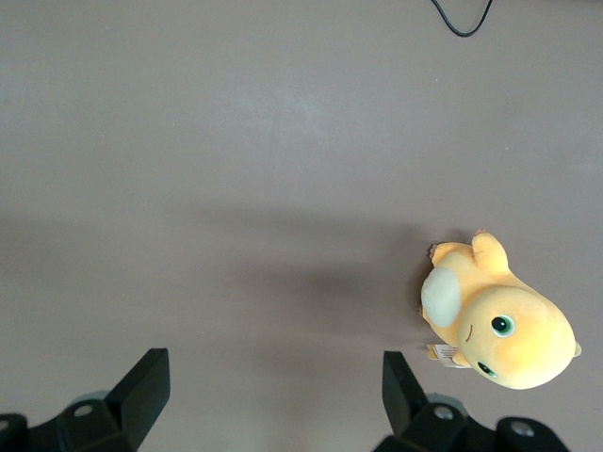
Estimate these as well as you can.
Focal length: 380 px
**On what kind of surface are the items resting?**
They are resting on a plain, smooth grey surface.

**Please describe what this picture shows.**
A yellow-orange plush toy with green eyes lies near two black gripper fingers, and part of a dark cable is visible at the top edge.

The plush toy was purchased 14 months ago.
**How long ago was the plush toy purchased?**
14 months ago

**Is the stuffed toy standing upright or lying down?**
Lying down

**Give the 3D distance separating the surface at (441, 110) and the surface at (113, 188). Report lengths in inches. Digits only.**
19.4

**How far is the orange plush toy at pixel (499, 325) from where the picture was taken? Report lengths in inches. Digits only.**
16.0

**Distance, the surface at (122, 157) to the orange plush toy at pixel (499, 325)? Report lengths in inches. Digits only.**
21.4

